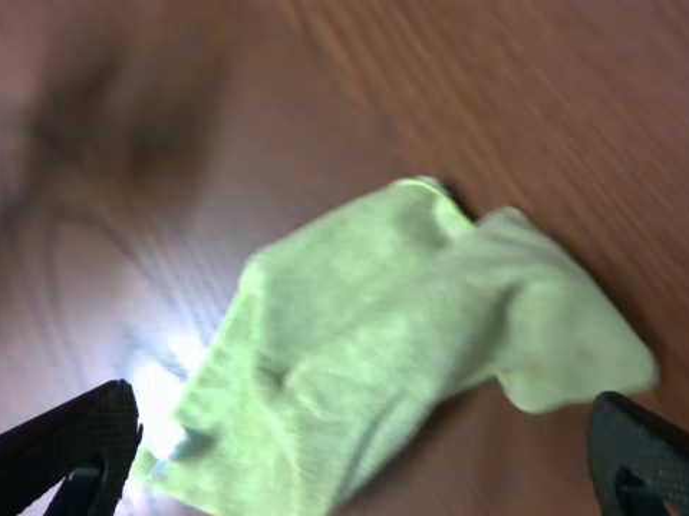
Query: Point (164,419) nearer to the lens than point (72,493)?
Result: No
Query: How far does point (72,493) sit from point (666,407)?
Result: The real-world distance between point (666,407) and point (72,493) is approximately 29.2 cm.
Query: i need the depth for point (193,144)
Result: Point (193,144) is at a depth of 32.8 cm.
